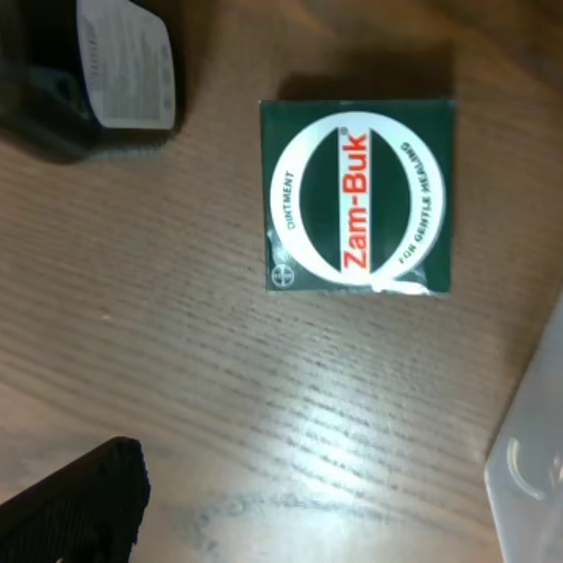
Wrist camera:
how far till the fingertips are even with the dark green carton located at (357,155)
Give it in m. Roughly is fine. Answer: 0.09 m.
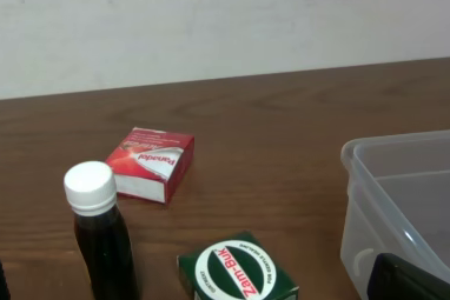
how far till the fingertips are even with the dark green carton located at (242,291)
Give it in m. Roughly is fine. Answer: 0.11 m.
